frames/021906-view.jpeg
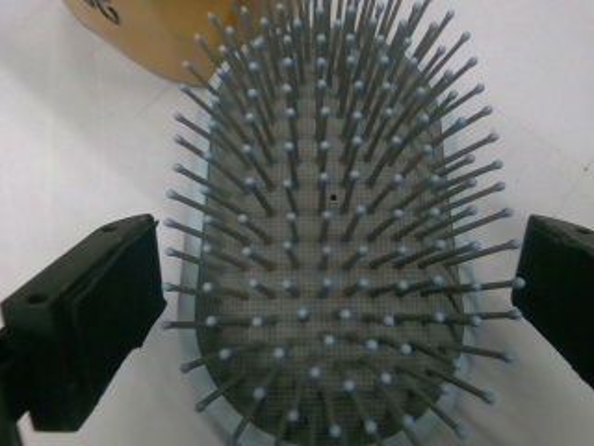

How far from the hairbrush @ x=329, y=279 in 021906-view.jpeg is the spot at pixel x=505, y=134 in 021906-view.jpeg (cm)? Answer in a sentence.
Between the spot at pixel x=505, y=134 in 021906-view.jpeg and the hairbrush @ x=329, y=279 in 021906-view.jpeg, the distance is 8 cm.
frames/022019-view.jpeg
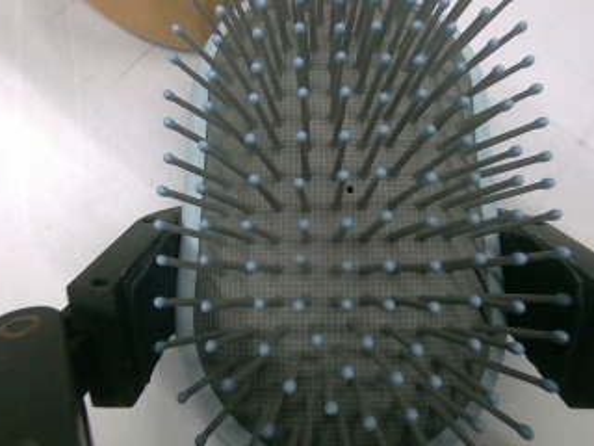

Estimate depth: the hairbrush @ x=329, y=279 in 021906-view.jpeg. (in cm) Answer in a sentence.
Relative to the camera, the hairbrush @ x=329, y=279 in 021906-view.jpeg sits at a depth of 8 cm.
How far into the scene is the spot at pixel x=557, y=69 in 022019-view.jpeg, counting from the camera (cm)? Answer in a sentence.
The camera sees the spot at pixel x=557, y=69 in 022019-view.jpeg at a depth of 13 cm.
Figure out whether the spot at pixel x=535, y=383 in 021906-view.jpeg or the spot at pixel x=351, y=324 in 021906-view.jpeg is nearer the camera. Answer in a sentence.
Between the spot at pixel x=351, y=324 in 021906-view.jpeg and the spot at pixel x=535, y=383 in 021906-view.jpeg, the one closer to the camera is the spot at pixel x=351, y=324 in 021906-view.jpeg.
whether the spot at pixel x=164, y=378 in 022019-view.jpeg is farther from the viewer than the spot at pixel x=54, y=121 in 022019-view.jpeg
no
